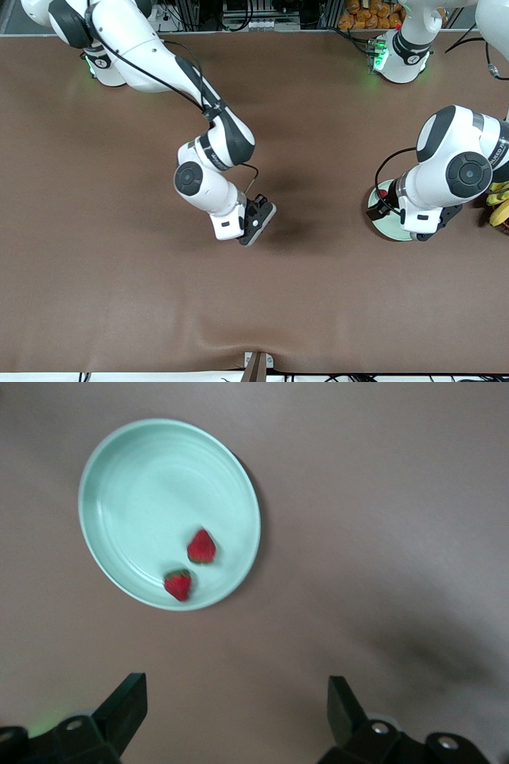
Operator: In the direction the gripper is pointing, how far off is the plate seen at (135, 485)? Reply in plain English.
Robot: 7.4 inches along the approach axis.
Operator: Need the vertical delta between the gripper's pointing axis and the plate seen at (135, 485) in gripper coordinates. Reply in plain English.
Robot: That's 5.8 inches up, gripper frame.
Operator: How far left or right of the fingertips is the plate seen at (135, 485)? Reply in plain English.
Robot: 4.9 inches left to line up with the plate seen at (135, 485).
